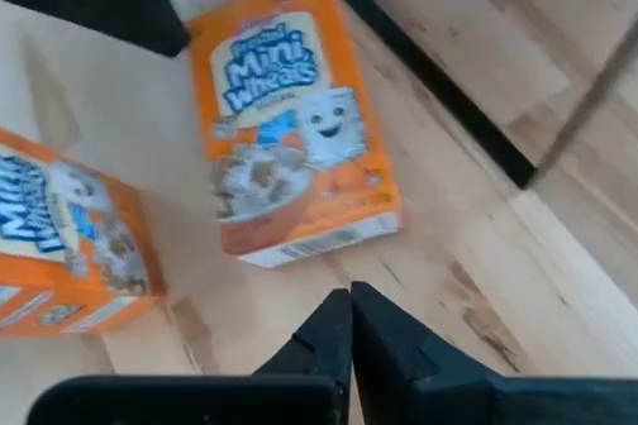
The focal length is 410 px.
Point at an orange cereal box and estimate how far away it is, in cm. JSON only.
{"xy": [304, 184], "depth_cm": 15.8}
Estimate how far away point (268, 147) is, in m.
0.165
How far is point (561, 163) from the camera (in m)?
0.176
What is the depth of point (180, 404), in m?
0.035
